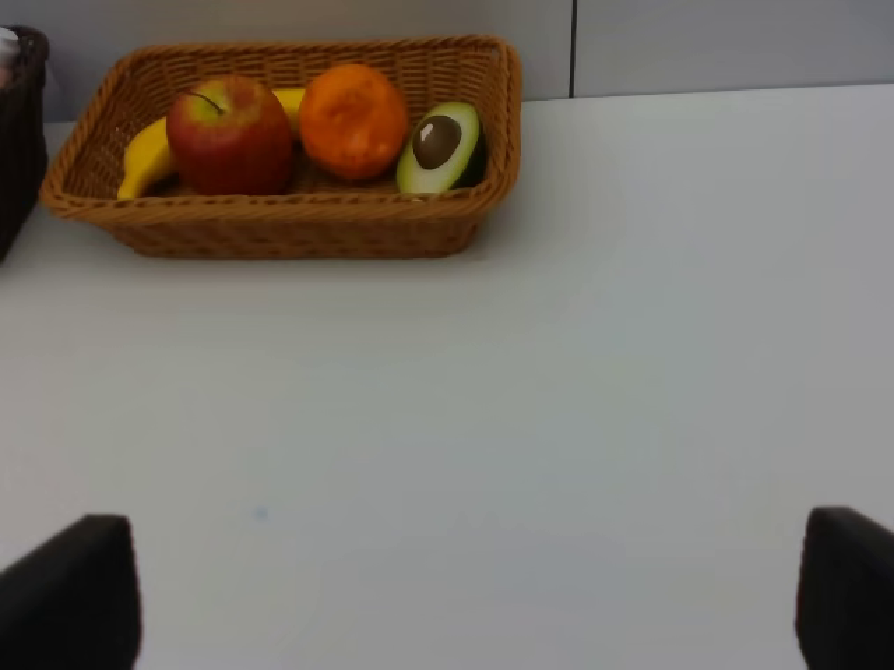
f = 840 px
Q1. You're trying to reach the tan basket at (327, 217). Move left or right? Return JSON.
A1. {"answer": "left"}

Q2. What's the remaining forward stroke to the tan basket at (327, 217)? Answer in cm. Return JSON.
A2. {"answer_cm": 38.2}

